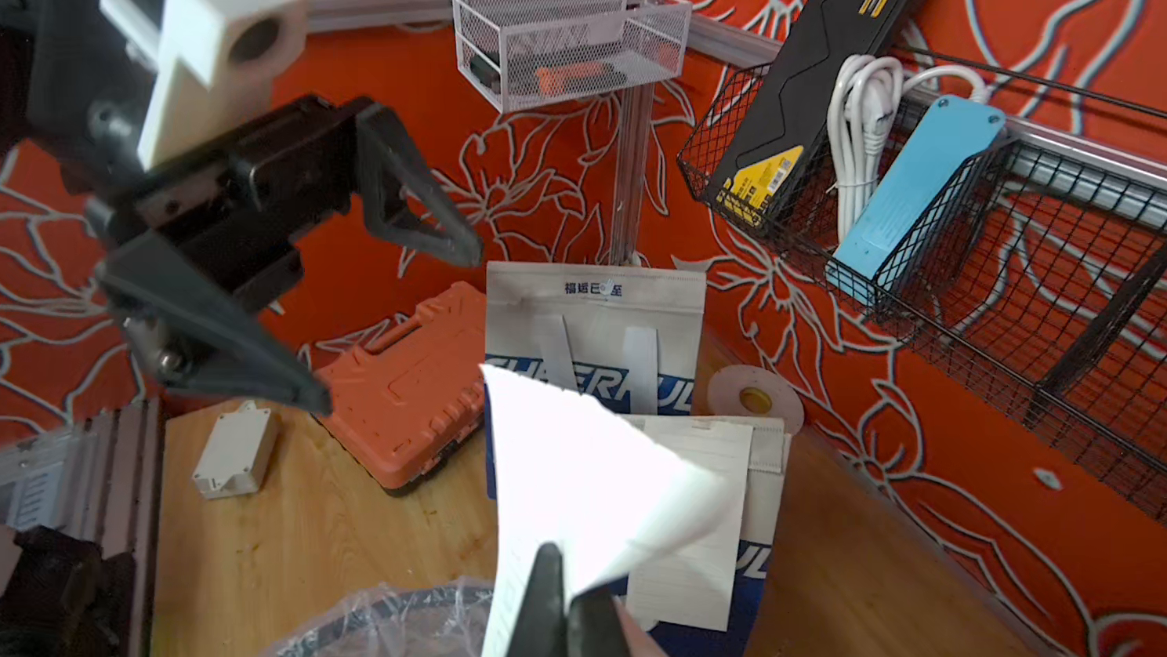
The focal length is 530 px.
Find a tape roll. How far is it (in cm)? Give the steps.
Position in the image: (748, 390)
Opposite edges: (708, 384), (803, 406)
Size in pixels = sqrt((803 - 708)^2 + (406 - 384)^2) = 98 px
Real size ≈ 12.2 cm
Distance from the camera = focal length * real size / size in pixels = 530 * 12.2 / 98 = 66.0 cm
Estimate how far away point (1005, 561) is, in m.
0.52
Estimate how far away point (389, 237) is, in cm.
27.1
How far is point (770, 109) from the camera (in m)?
0.51
